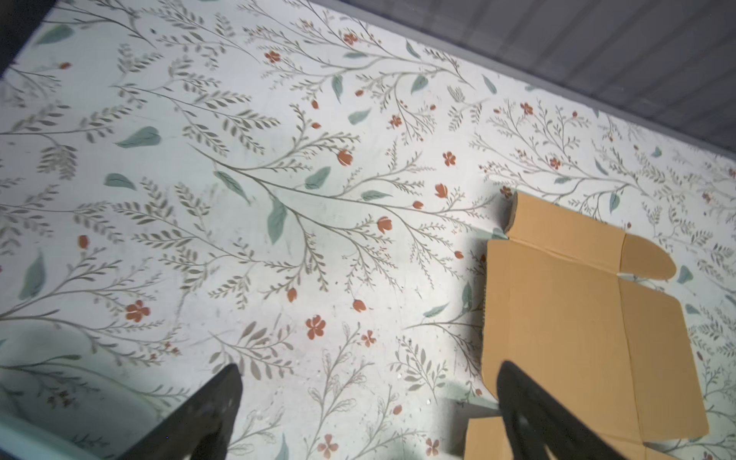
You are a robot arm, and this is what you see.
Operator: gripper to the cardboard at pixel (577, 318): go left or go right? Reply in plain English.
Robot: The side of the gripper that the cardboard at pixel (577, 318) is on is the right.
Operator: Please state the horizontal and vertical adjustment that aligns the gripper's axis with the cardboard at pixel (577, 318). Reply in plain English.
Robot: The in-plane displacement from the gripper axis to the cardboard at pixel (577, 318) amounts to 21.8 centimetres right and 11.0 centimetres down.
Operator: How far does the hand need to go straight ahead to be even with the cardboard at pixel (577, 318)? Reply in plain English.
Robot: Measured along the approach axis, the fingertips are short of the cardboard at pixel (577, 318) by 13.8 centimetres.
